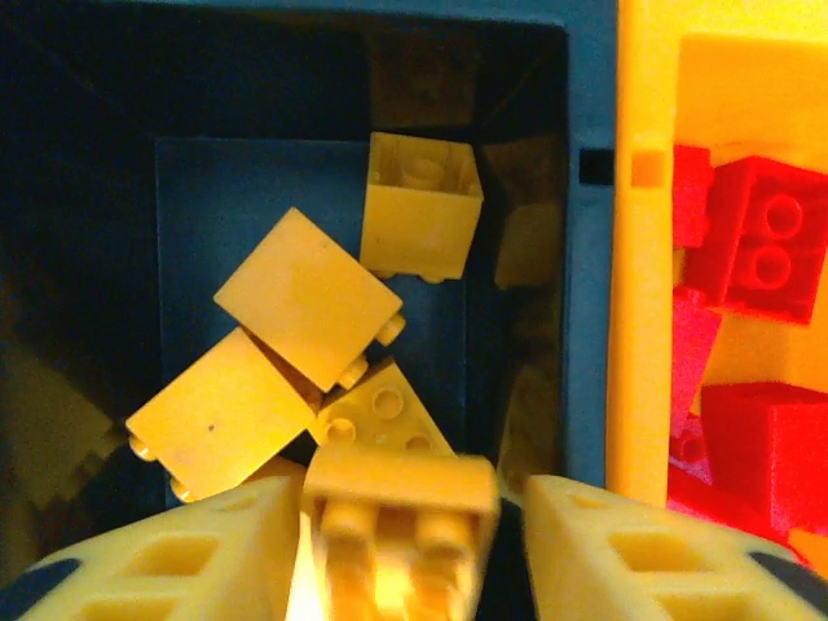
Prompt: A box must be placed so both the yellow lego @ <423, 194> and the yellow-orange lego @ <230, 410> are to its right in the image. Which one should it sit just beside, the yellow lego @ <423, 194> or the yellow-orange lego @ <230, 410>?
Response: The yellow-orange lego

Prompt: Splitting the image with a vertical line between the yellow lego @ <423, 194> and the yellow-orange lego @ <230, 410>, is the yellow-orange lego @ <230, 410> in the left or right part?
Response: Left

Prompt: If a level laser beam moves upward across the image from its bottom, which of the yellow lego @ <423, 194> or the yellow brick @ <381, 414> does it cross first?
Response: The yellow brick

